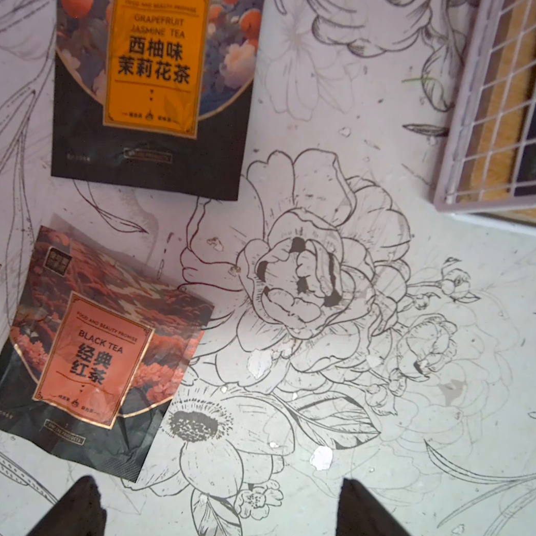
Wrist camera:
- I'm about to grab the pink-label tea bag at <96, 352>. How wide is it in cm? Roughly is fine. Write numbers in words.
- Seven centimetres
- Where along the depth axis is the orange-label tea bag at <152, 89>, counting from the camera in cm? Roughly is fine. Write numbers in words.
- Fourteen centimetres
